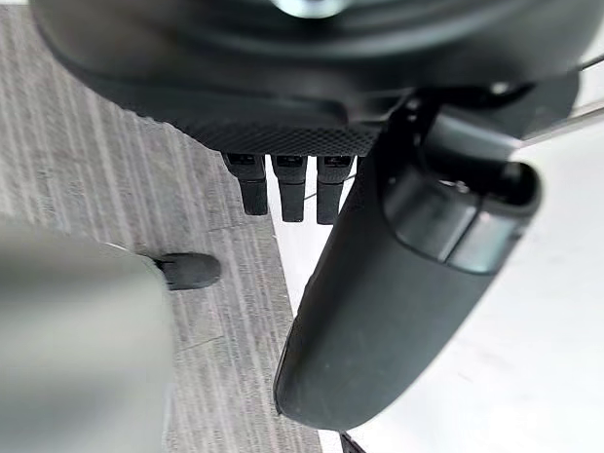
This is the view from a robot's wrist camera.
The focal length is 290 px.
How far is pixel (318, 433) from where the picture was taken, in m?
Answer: 0.653 metres
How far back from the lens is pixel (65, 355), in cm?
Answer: 6.6 centimetres
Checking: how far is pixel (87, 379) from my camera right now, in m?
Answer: 0.069 metres
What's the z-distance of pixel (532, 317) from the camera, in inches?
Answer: 6.8 inches
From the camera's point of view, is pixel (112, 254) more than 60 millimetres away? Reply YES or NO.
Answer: YES
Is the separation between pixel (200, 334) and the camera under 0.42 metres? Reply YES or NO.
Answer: NO
